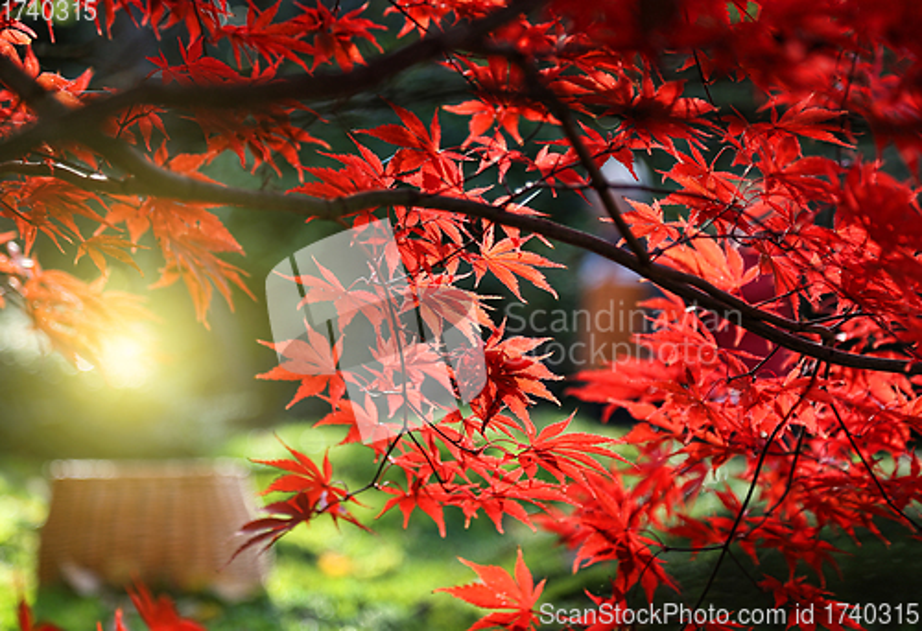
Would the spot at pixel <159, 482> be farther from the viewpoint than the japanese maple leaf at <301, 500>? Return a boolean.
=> True
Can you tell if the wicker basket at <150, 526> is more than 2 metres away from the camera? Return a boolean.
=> False
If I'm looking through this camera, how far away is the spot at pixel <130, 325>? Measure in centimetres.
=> 63.9
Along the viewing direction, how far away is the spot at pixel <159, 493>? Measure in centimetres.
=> 117.4
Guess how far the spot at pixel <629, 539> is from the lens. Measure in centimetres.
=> 50.4
